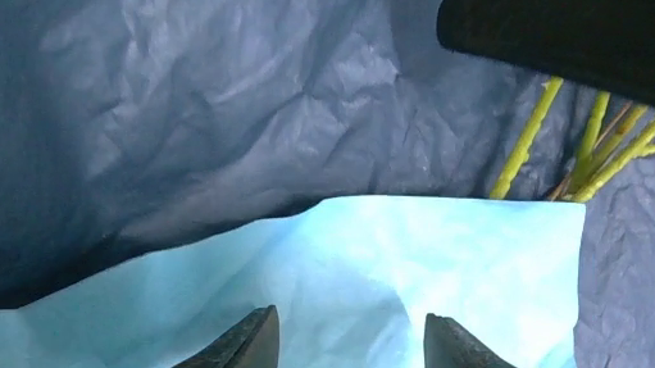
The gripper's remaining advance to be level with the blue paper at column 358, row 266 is 20 mm.
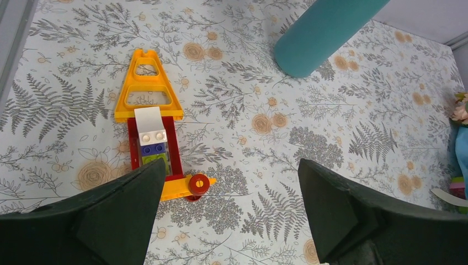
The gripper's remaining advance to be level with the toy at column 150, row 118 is 131 mm.
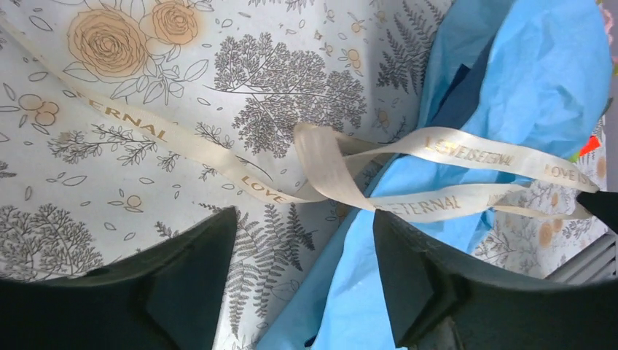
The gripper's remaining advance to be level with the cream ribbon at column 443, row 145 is 73 mm.
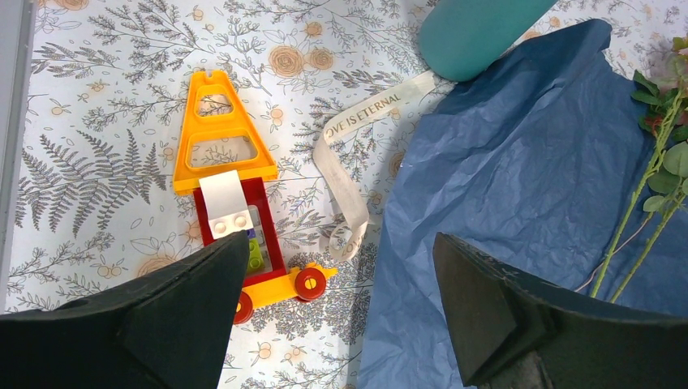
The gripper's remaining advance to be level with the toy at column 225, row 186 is 113 mm.
